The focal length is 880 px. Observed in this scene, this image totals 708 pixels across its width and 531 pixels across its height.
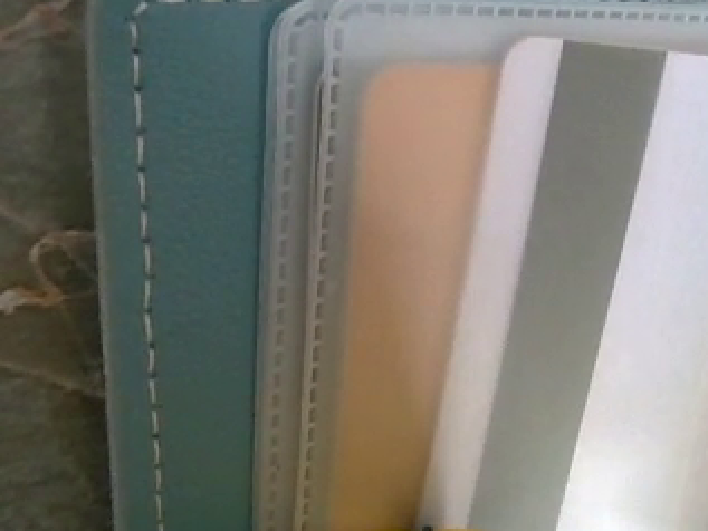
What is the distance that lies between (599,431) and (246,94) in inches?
2.22

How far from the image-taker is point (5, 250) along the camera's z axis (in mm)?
73

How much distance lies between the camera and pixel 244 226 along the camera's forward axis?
7.8 cm

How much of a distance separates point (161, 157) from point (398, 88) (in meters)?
0.022

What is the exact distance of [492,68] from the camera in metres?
0.081

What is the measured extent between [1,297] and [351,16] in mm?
37

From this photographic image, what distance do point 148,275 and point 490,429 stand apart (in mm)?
40

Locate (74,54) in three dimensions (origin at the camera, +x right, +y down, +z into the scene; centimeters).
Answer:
(-2.2, -1.7, 7.0)

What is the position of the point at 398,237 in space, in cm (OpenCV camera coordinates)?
(0.4, -0.3, 8.3)

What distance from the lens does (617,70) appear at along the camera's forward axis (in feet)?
0.279

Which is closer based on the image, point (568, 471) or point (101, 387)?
point (101, 387)

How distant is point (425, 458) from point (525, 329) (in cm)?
1.7

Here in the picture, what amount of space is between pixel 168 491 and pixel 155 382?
12 millimetres

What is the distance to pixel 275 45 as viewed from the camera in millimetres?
74

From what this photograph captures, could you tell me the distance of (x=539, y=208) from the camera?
0.087 m

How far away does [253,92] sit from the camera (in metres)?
0.075

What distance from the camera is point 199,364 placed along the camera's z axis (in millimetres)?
81

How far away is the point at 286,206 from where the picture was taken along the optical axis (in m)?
0.079

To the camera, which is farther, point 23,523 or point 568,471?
point 568,471

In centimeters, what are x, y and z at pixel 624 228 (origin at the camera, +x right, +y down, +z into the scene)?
(2.9, -0.4, 9.2)
